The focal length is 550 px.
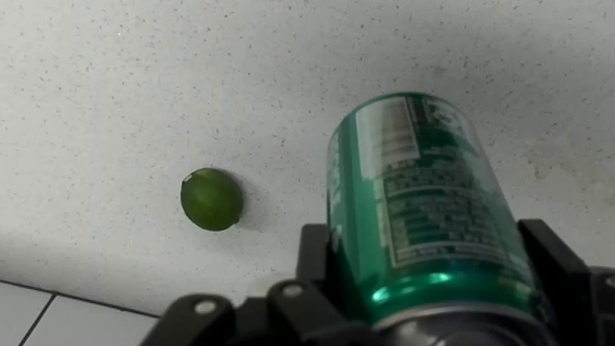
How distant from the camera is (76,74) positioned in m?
0.54

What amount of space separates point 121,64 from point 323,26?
193 mm

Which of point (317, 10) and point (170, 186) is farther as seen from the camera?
point (170, 186)

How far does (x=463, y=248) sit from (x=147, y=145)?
1.597ft

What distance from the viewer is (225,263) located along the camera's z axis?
639mm

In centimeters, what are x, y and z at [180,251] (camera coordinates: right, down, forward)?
(-14.5, 9.1, 63.5)

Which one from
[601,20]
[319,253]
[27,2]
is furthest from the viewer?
[27,2]

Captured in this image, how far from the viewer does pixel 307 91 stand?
1.727ft

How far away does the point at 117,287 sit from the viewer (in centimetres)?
67.0

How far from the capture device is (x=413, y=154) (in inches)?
6.24

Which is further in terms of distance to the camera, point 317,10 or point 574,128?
point 574,128

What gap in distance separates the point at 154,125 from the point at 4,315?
0.30 metres

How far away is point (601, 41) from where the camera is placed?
48.2 centimetres

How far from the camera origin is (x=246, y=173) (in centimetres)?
57.6

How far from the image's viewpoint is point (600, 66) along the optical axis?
49.2 centimetres

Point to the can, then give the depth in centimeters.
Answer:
[426,199], 14.2 centimeters

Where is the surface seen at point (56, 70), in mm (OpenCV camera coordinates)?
(-238, -97, 535)

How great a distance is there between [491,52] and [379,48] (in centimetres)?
10.0
